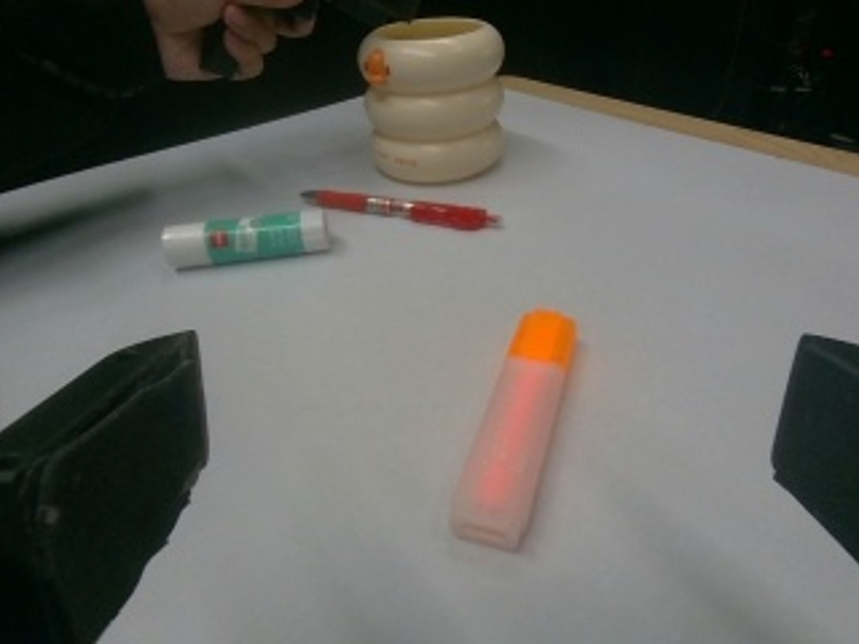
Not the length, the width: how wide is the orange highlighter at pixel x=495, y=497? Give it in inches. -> About 1.0 in across.
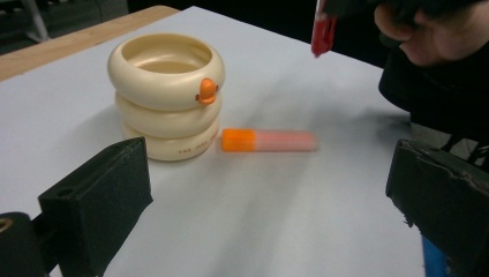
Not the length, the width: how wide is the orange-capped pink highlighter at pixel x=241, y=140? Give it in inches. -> About 0.9 in across.
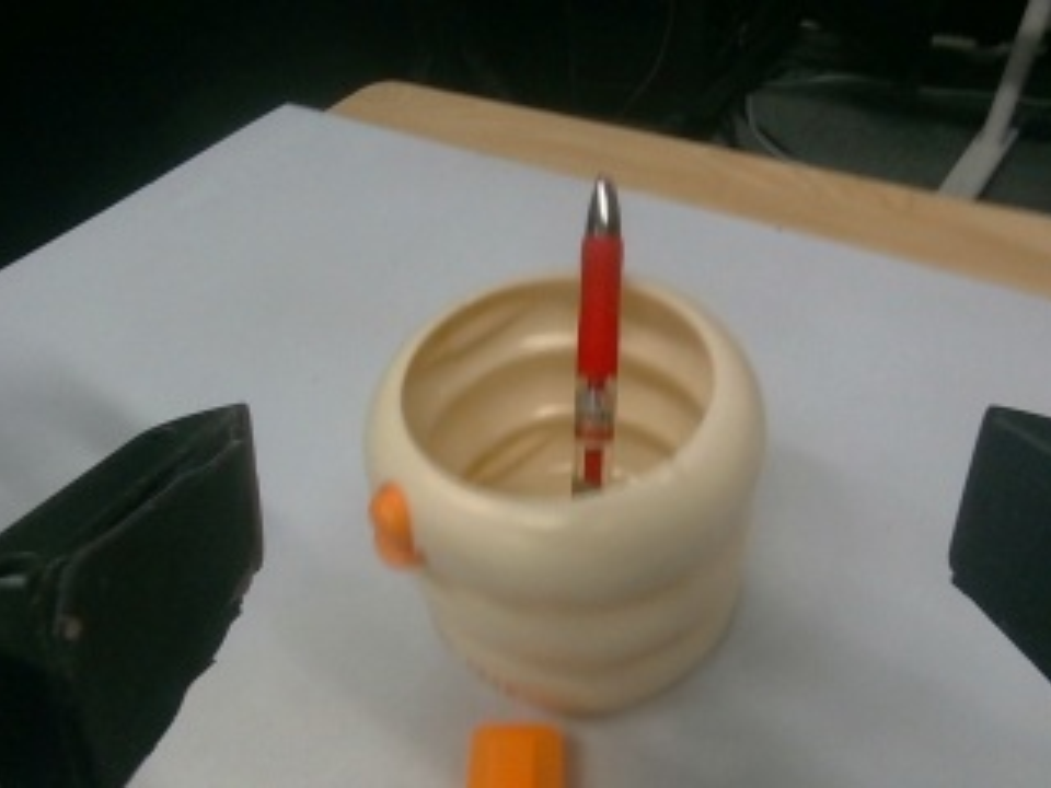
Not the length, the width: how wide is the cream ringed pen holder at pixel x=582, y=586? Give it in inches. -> About 3.4 in across.
